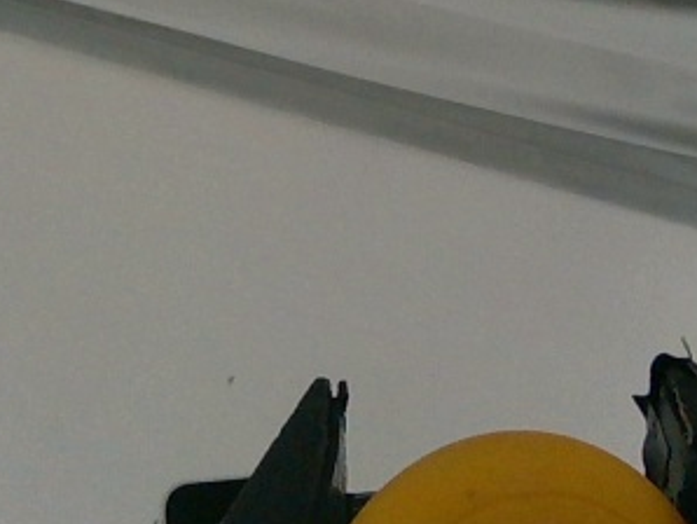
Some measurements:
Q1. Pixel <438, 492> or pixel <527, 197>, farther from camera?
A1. pixel <527, 197>

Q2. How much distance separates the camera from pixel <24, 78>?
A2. around 33.9 inches

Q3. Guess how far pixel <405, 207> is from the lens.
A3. around 32.7 inches

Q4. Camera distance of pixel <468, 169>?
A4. around 32.7 inches

